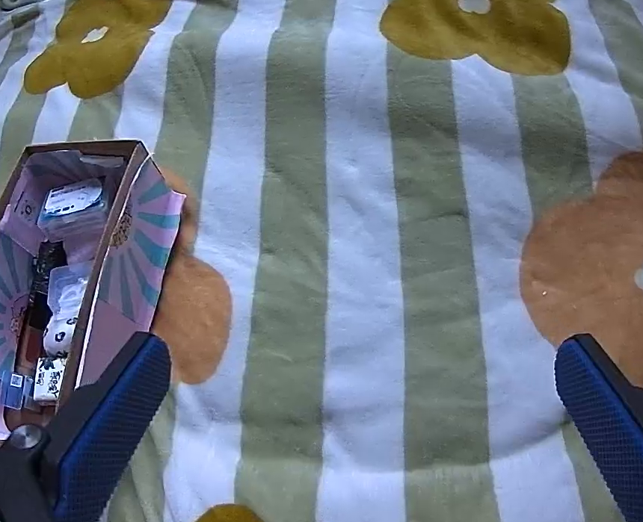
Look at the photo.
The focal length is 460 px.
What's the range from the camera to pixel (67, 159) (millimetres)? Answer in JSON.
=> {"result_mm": 417}
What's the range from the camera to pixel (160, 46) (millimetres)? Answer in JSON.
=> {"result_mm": 521}
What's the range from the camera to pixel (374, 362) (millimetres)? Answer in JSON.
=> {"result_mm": 374}
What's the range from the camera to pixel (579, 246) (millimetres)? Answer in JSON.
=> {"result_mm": 369}
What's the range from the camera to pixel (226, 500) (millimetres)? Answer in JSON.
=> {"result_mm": 344}
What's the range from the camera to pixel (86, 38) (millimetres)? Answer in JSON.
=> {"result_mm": 574}
